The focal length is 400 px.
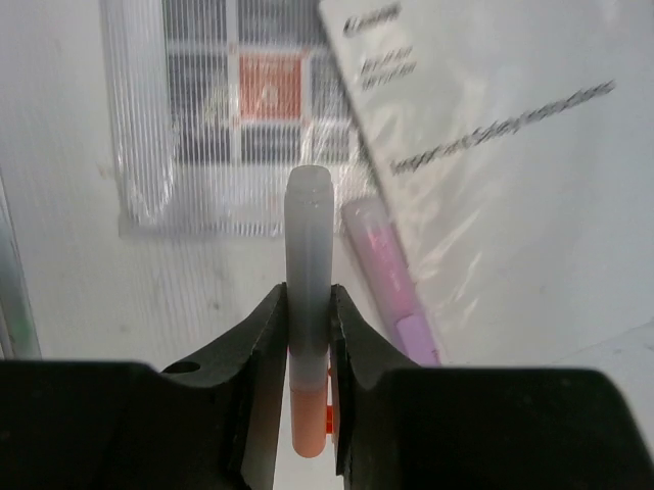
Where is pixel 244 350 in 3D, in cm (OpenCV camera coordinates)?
(-1.8, 2.2, 8.6)

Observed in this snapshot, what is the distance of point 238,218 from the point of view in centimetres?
23.4

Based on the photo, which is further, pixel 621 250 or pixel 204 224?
pixel 621 250

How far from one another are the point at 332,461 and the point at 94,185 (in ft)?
0.763

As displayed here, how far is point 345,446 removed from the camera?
0.192 feet

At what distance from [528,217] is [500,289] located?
48 mm

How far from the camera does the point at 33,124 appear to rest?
0.702 feet

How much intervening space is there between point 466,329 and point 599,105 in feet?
0.504

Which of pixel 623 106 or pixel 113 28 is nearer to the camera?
pixel 113 28

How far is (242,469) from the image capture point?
0.069 m

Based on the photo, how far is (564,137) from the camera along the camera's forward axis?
0.231 metres

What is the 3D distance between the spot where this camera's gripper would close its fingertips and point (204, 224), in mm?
110

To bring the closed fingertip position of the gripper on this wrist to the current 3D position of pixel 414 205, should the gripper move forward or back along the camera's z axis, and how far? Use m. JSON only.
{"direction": "forward", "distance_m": 0.086}

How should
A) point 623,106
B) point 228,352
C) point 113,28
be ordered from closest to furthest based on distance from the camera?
point 228,352 < point 113,28 < point 623,106

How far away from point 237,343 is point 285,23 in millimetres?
191

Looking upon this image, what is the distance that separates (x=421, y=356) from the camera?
251 millimetres

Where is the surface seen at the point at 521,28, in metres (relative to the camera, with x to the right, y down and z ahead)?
(0.105, -0.121, 0.214)

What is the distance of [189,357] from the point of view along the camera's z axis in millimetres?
82

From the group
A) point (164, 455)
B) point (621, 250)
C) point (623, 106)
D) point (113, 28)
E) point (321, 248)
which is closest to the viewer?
point (164, 455)

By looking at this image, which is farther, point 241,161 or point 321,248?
point 241,161

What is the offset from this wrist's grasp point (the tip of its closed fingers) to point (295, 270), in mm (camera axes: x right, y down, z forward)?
(-4, -10, -19)

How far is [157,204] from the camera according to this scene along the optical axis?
228 mm

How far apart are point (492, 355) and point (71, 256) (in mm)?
270

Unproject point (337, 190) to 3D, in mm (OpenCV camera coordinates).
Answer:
(6, -35, 235)

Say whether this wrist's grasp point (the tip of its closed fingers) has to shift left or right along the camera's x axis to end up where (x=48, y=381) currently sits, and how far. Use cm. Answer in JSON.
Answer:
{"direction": "left", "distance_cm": 1.7}

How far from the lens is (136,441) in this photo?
0.115 feet
